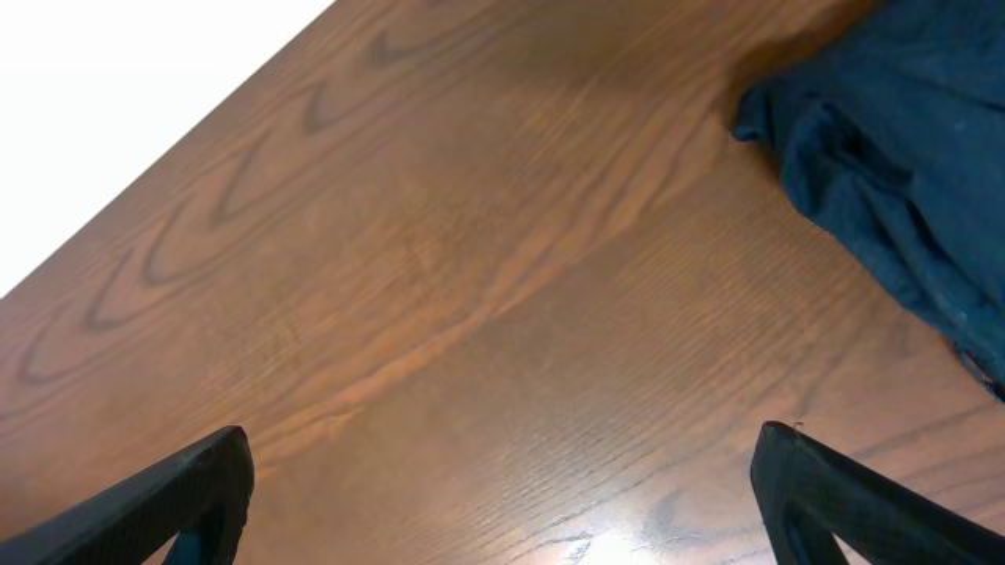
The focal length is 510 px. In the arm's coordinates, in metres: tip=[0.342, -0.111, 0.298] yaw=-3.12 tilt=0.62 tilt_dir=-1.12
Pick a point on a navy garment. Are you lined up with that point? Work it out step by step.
Navy garment: pixel (877, 118)
Where the gripper would land if it went straight down: (615, 375)
Offset right in the image: about 0.170 m
Offset up in the image: about 0.166 m
Image right, in the arm's axes = (cos(yaw), sin(yaw)) = (cos(-3.12), sin(-3.12)) = (-1.000, -0.022)
Image up, in the arm's axes = (-sin(yaw), cos(yaw)) = (0.022, -1.000)
Move = offset right * image right + offset up * image up = 0.170 * (-1.000, -0.022) + 0.166 * (0.022, -1.000) = (-0.166, -0.170) m
New position = tip + move = (0.342, -0.111) + (-0.166, -0.170) = (0.176, -0.281) m
Distance to move = sqrt((-0.166)^2 + (-0.170)^2) = 0.238 m
Lined up (within 0.02 m)? 0.238 >= 0.02, so no
